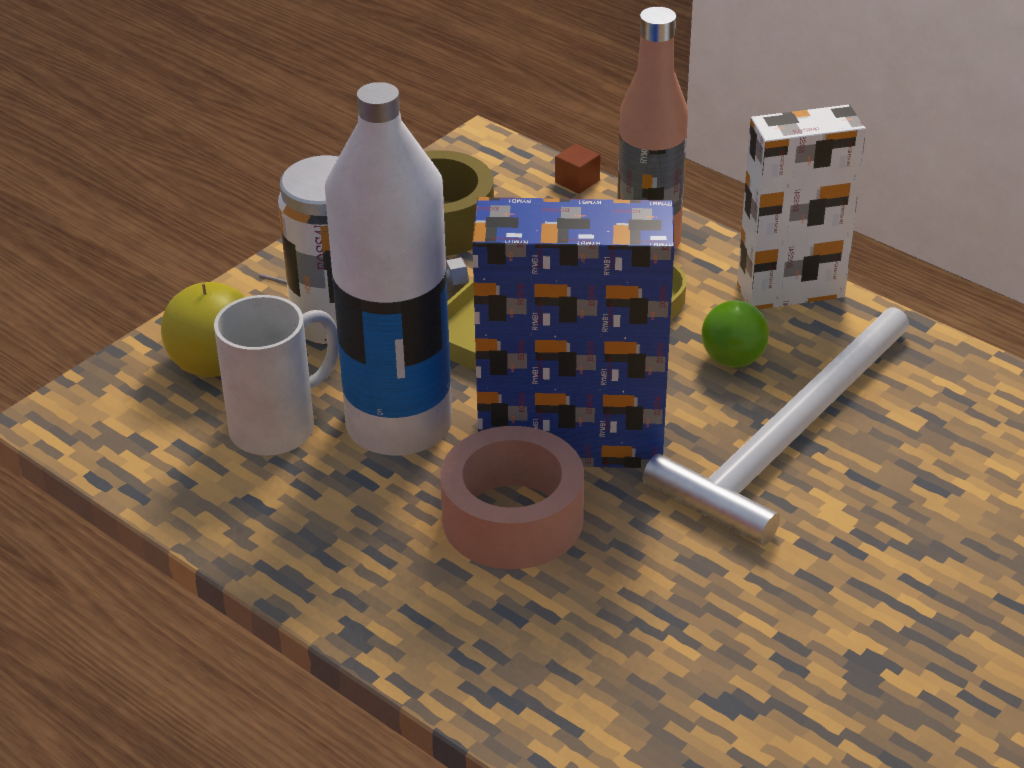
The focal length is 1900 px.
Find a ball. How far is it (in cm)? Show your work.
Pixel: (735, 333)
Edges: (711, 310), (758, 357)
Span in pixels = sqrt((758 - 711)^2 + (357 - 310)^2) = 66 px
True span ≈ 5.6 cm
Distance = focal length * true span / span in pixels = 1900 * 5.6 / 66 = 161.2 cm
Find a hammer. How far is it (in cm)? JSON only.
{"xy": [771, 440], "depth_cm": 150.6}
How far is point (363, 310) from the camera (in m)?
1.44
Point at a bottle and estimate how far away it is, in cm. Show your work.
Pixel: (654, 121)
Edges: (620, 126), (686, 129)
Span in pixels = sqrt((686 - 620)^2 + (129 - 126)^2) = 66 px
True span ≈ 5.8 cm
Distance = focal length * true span / span in pixels = 1900 * 5.8 / 66 = 167.0 cm
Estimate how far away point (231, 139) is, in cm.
362.1
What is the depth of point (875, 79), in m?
3.16
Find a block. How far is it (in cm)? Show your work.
Pixel: (577, 168)
Edges: (555, 168), (599, 168)
Span in pixels = 599 - 555 = 44 px
True span ≈ 4.2 cm
Distance = focal length * true span / span in pixels = 1900 * 4.2 / 44 = 181.4 cm
